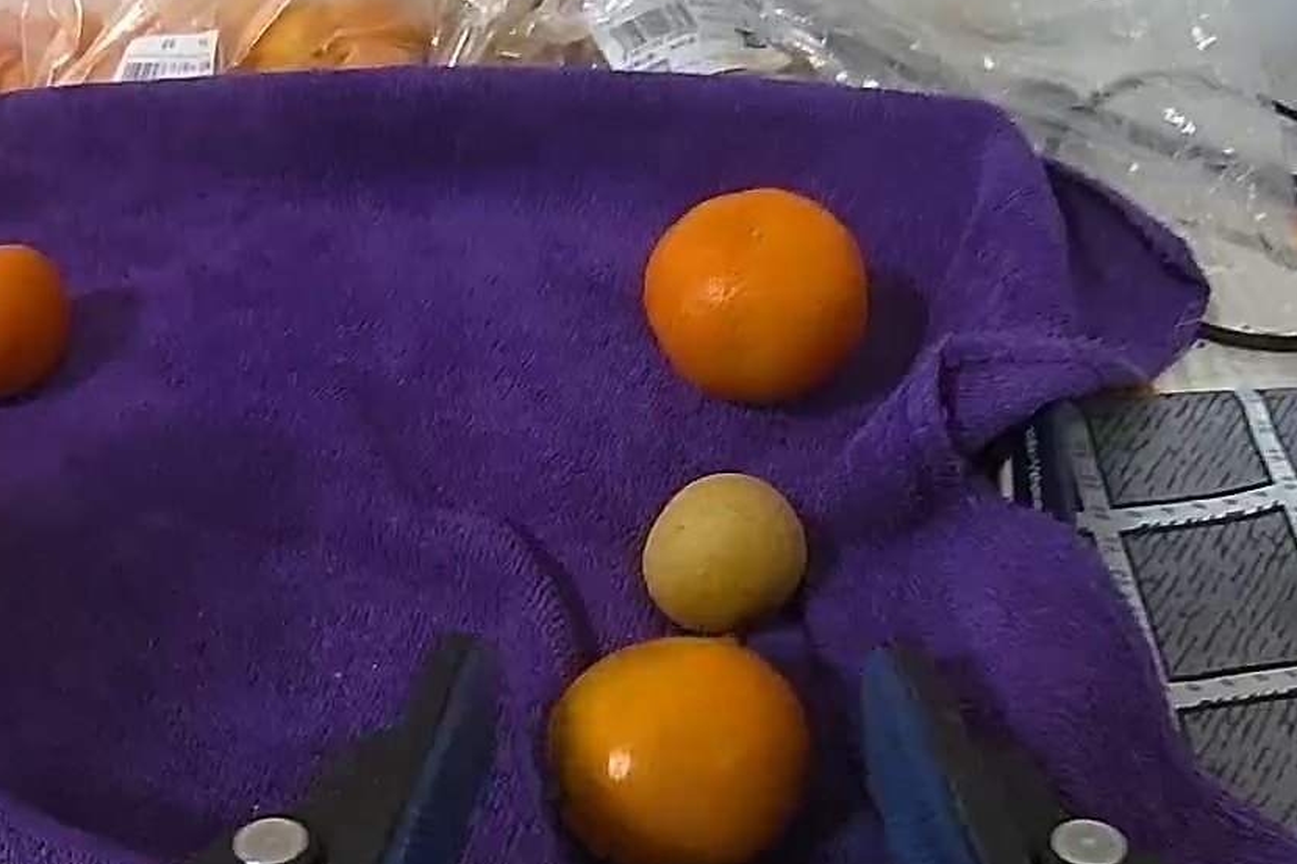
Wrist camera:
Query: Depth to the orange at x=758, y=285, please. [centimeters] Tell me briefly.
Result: Estimated at 16.9 centimetres.
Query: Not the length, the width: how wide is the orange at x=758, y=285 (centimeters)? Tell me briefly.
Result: 4.1 centimetres
